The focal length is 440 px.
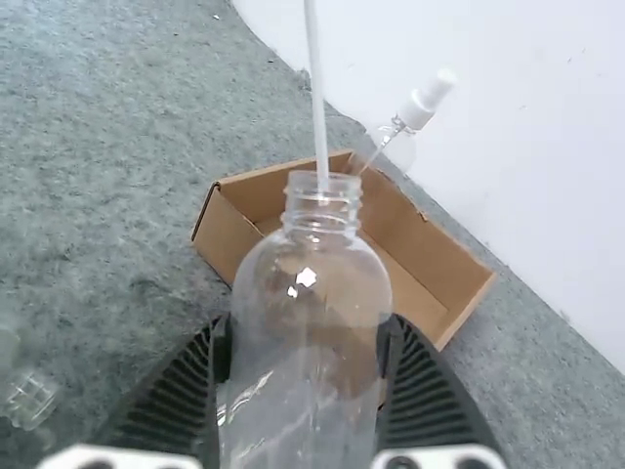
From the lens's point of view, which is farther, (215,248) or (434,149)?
(434,149)

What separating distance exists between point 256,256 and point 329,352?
3.3 cm

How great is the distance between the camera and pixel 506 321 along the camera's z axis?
1.316 ft

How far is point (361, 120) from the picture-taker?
21.46 inches

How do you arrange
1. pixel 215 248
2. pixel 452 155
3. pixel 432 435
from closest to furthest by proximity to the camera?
pixel 432 435 < pixel 215 248 < pixel 452 155

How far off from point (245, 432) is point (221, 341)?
0.092 feet

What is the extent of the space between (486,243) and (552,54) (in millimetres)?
194

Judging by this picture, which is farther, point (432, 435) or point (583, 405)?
point (583, 405)

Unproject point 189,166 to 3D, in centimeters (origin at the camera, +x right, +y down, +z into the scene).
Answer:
(-10.2, -5.4, 34.2)

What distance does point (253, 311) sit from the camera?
0.389ft

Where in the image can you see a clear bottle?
[308, 312]

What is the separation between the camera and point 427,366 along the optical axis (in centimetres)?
10.3

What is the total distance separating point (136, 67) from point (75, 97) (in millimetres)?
85

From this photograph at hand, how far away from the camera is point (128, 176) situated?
30.5 cm

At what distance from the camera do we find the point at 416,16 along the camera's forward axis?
1.569 ft

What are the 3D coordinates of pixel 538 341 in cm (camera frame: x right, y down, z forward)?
(19.7, 9.6, 40.2)

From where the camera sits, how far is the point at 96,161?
11.79 inches

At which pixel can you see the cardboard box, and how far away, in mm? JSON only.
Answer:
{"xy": [445, 268], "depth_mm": 356}

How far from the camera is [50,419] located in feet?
0.61
